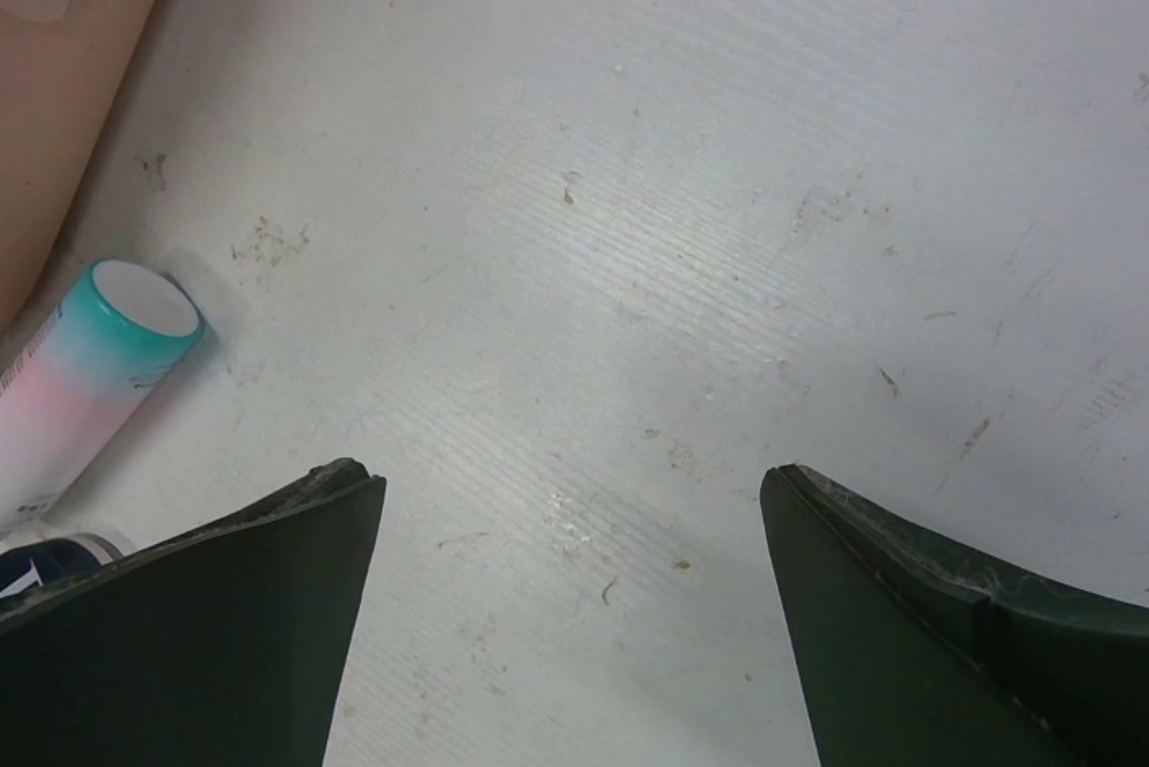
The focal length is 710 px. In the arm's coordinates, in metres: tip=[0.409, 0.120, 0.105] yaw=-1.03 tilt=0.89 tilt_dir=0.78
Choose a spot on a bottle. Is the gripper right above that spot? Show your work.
Bottle: at (52, 407)
Where the gripper would land: (652, 439)
Gap right in the image: about -0.224 m
Gap up in the image: about 0.009 m
Image right, in the arm's axes = (cos(yaw), sin(yaw)) = (cos(-1.03), sin(-1.03)) = (0.515, -0.857)
Image up, in the arm's axes = (-sin(yaw), cos(yaw)) = (0.857, 0.515)
Move = gap right * image right + gap up * image up = -0.224 * (0.515, -0.857) + 0.009 * (0.857, 0.515) = (-0.108, 0.197) m
Target = tip + move = (0.409, 0.120) + (-0.108, 0.197) = (0.301, 0.317) m
Length of the move = sqrt((-0.108)^2 + 0.197^2) = 0.225 m
Lined up (within 0.02 m)? 0.225 >= 0.02, so no
